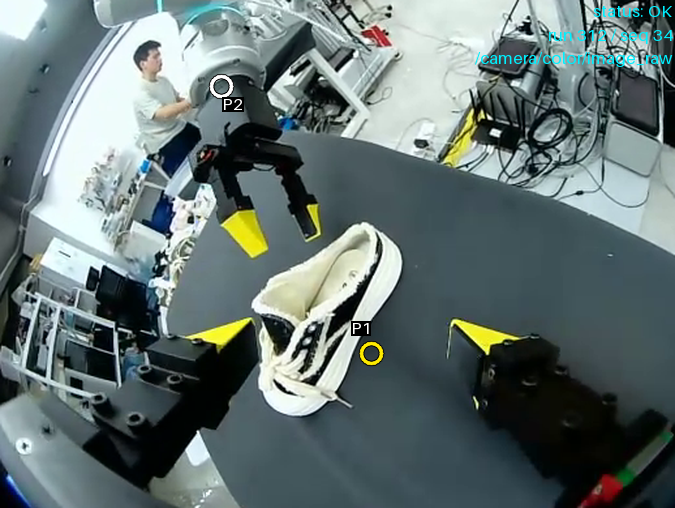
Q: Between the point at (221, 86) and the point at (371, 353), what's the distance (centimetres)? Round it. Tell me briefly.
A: Best guess: 34 centimeters.
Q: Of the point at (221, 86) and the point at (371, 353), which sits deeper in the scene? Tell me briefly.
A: My answer is the point at (371, 353).
